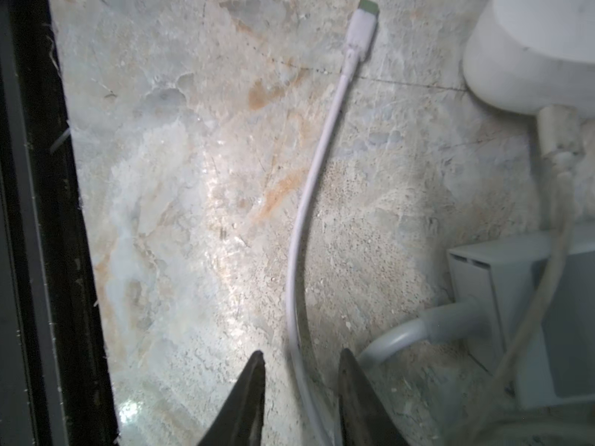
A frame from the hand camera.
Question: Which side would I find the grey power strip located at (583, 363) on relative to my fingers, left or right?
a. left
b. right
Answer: b

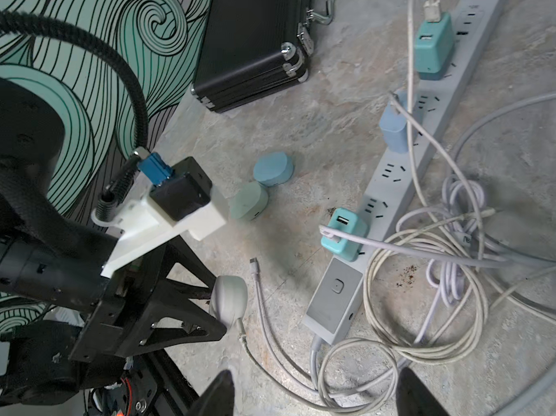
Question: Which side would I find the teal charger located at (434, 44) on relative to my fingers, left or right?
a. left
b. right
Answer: b

